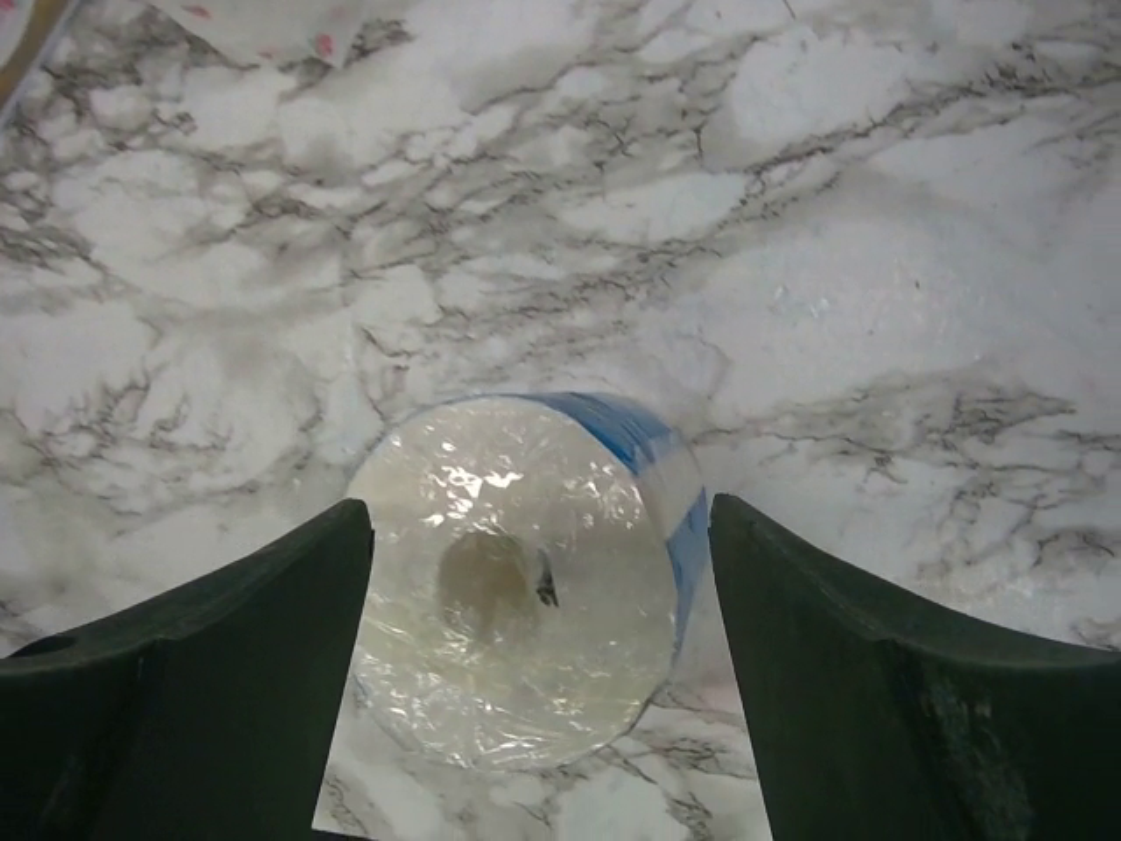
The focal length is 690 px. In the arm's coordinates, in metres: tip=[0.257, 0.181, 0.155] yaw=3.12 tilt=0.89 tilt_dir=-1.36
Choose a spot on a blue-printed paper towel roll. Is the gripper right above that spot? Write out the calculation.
Blue-printed paper towel roll: pixel (543, 517)
Going straight down, the gripper lands at: (582, 494)
Error right in the picture ≈ -0.011 m
Error up in the picture ≈ -0.007 m
Picture right, in the arm's axes = (cos(yaw), sin(yaw)) = (cos(3.12), sin(3.12)) = (-1.000, 0.022)
Picture up, in the arm's axes = (-sin(yaw), cos(yaw)) = (-0.022, -1.000)
Move = error right · picture right + error up · picture up = -0.011 · (-1.000, 0.022) + (-0.007) · (-0.022, -1.000) = (0.011, 0.007) m
Goal = tip + move = (0.257, 0.181) + (0.011, 0.007) = (0.268, 0.188) m
Length of the move = √(0.011² + 0.007²) = 0.013 m
Lined up (within 0.02 m)? 0.013 < 0.02, so yes
